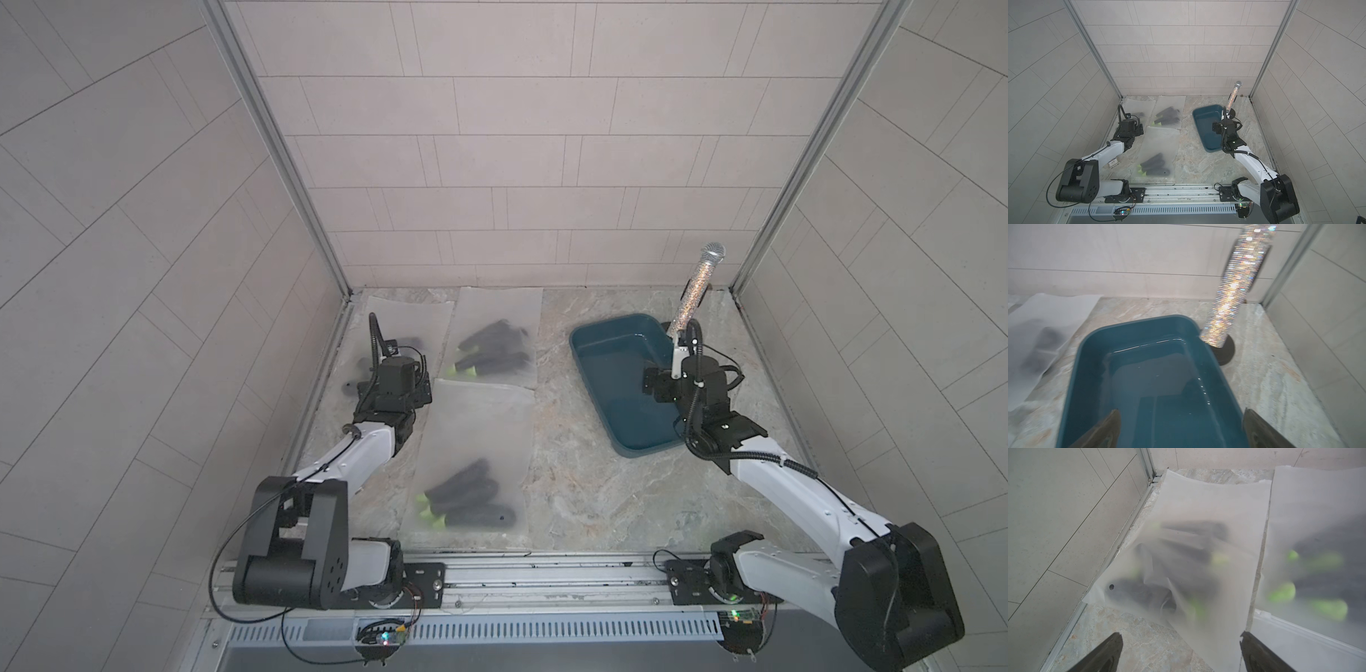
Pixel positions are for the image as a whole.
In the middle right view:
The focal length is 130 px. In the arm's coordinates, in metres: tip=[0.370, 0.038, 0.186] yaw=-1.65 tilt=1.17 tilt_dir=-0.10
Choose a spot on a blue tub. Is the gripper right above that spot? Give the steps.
Blue tub: at (1089, 348)
Where the gripper would land: (1178, 439)
Error right in the image ≈ -0.191 m
Error up in the image ≈ 0.138 m
Image right, in the arm's axes = (cos(yaw), sin(yaw)) = (cos(-1.65), sin(-1.65)) = (-0.079, -0.997)
Image up, in the arm's axes = (-sin(yaw), cos(yaw)) = (0.997, -0.079)
Move = error right × image right + error up × image up = -0.191 × (-0.079, -0.997) + 0.138 × (0.997, -0.079) = (0.153, 0.180) m
Goal = tip + move = (0.370, 0.038) + (0.153, 0.180) = (0.523, 0.218) m
Length of the move = √(0.153² + 0.180²) = 0.236 m
Lined up (within 0.02 m)? 0.236 ≥ 0.02, so no
